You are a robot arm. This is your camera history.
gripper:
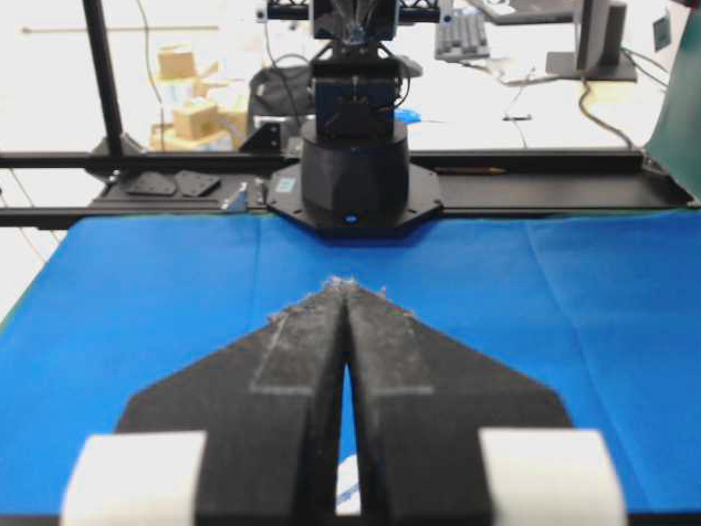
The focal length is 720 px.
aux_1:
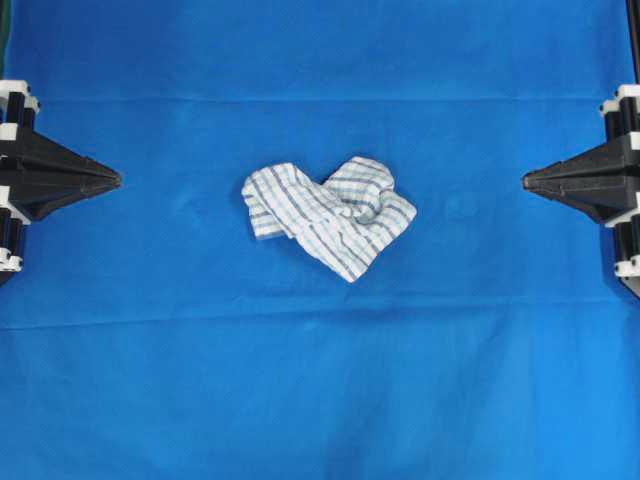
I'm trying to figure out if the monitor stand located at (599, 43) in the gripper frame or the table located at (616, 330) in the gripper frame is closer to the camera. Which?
The table.
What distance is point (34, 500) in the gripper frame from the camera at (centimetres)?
45.7 centimeters.
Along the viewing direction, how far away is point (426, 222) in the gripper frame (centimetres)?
78.7 centimeters.
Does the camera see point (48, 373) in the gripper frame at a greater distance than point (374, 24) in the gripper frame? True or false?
False.
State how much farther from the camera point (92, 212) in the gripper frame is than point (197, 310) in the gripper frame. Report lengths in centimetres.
17.4 centimeters.
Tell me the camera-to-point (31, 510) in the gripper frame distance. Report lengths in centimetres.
45.1 centimeters.
